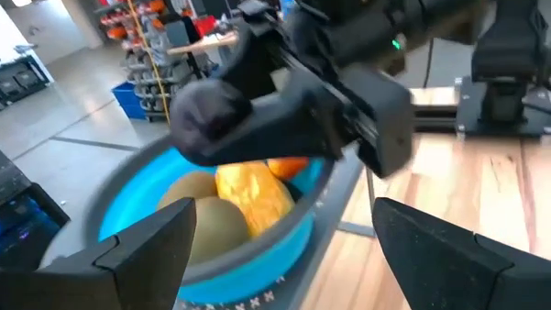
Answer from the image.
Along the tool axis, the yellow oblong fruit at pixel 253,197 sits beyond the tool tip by 11 centimeters.
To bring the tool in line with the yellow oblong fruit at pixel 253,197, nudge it left.
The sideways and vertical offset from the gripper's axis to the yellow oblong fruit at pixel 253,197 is 2 centimeters to the left and 5 centimeters down.
